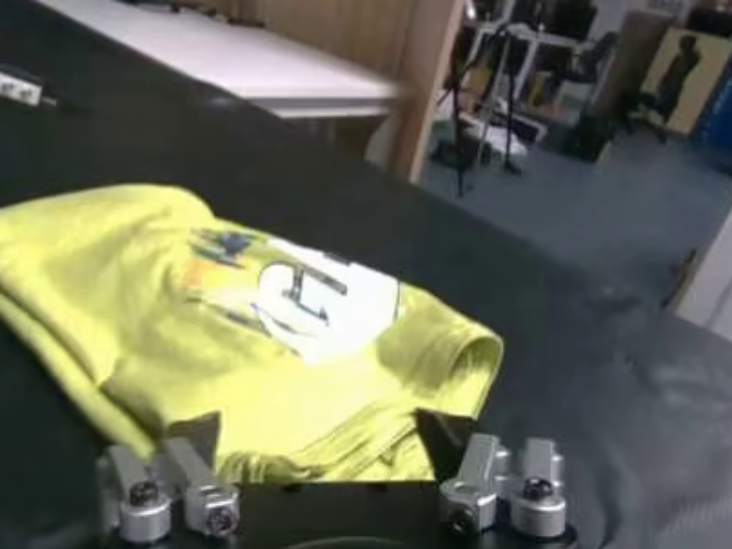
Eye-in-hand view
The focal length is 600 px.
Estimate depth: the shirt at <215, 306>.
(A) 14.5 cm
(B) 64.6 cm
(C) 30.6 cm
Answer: C
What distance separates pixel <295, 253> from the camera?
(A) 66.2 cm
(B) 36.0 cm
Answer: B
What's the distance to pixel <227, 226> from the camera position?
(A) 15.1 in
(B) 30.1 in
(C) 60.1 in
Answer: A
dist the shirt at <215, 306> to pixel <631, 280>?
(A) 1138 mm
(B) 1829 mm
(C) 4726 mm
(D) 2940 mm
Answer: D
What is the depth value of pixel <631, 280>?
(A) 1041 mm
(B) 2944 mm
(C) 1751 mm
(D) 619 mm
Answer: B
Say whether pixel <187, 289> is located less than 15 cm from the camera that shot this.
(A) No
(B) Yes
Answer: A
